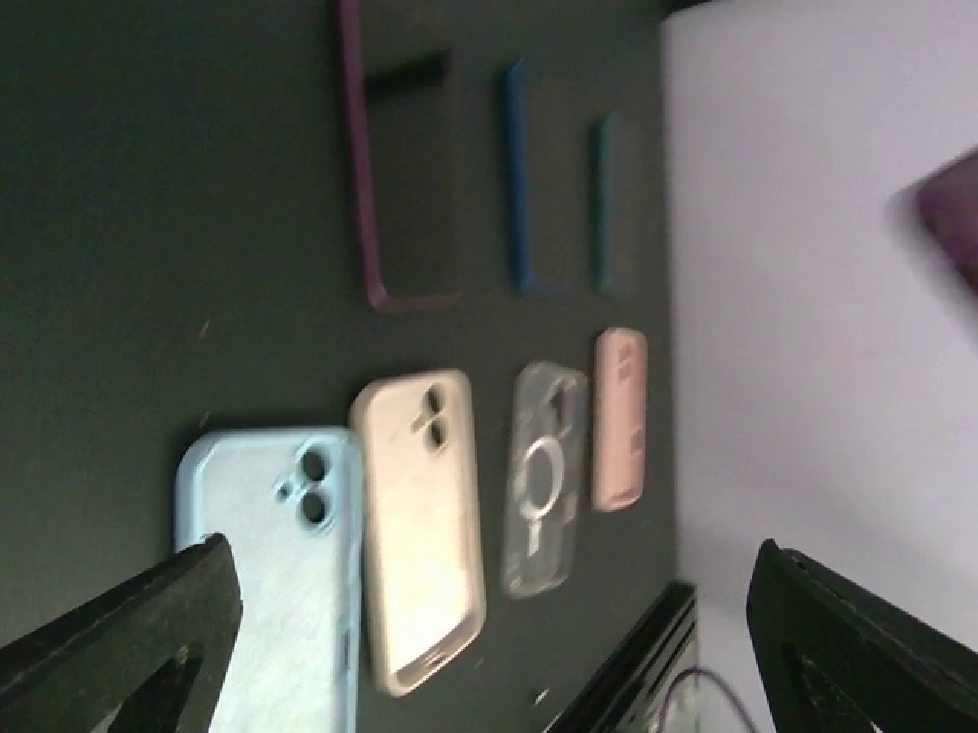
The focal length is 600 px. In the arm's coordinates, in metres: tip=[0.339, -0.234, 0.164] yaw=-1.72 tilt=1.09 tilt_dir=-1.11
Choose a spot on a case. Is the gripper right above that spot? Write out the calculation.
Case: pixel (552, 393)
Going straight down, the gripper lands at: (67, 501)
Gap right in the picture ≈ 0.304 m
Gap up in the picture ≈ 0.047 m
Picture right, in the arm's axes = (cos(yaw), sin(yaw)) = (cos(-1.72), sin(-1.72)) = (-0.149, -0.989)
Picture up, in the arm's axes = (-sin(yaw), cos(yaw)) = (0.989, -0.149)
Move = gap right · picture right + gap up · picture up = 0.304 · (-0.149, -0.989) + 0.047 · (0.989, -0.149) = (0.001, -0.308) m
Target = tip + move = (0.339, -0.234) + (0.001, -0.308) = (0.340, -0.542) m
Distance to move = √(0.001² + (-0.308)²) = 0.308 m
Lined up (within 0.02 m)? 0.308 ≥ 0.02, so no
